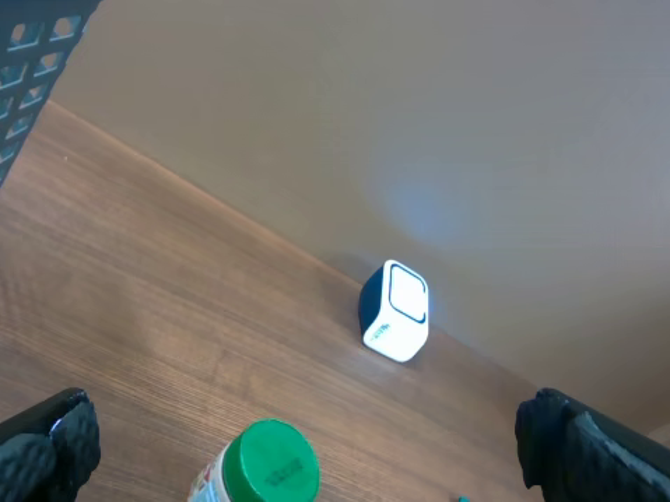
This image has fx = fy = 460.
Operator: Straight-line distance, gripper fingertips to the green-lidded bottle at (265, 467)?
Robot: Around 13.7 cm
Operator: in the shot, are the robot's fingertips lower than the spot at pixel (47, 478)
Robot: No
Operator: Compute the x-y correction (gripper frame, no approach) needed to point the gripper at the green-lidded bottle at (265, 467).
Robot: Left 2.2 cm / down 11.2 cm
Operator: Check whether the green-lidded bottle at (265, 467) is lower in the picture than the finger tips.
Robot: Yes
